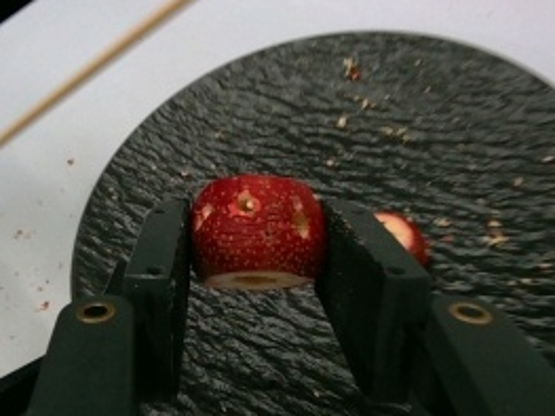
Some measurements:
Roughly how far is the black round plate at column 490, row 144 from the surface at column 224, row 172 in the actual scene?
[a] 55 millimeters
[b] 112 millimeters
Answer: [b] 112 millimeters
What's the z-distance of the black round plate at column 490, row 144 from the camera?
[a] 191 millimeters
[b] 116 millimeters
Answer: [a] 191 millimeters
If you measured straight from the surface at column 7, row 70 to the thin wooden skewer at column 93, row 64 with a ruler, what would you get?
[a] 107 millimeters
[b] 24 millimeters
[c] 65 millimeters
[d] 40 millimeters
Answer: [a] 107 millimeters
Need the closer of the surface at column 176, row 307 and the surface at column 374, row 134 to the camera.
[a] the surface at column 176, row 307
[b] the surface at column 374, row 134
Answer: [a] the surface at column 176, row 307
